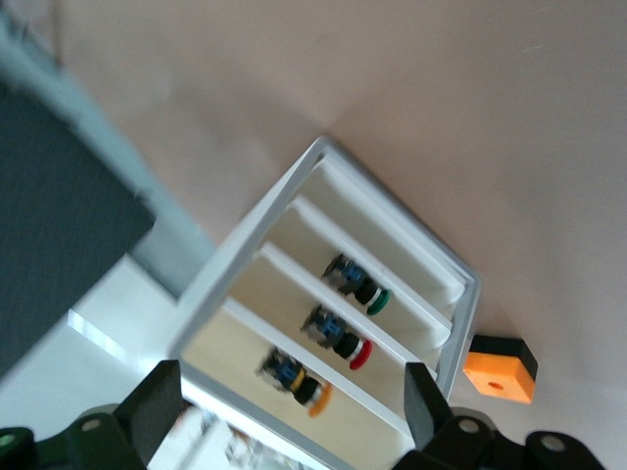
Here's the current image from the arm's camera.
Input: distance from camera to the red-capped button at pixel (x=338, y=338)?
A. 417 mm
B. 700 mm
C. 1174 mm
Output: A.
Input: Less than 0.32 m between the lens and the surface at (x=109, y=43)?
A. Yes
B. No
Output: B.
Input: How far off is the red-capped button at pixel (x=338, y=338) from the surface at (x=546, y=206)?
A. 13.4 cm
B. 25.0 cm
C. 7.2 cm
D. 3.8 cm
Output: B.
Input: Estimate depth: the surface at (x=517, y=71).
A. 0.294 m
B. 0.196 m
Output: A.
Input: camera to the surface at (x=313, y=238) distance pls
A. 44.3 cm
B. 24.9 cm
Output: A.
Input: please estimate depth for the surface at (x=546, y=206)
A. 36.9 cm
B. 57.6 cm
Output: A.
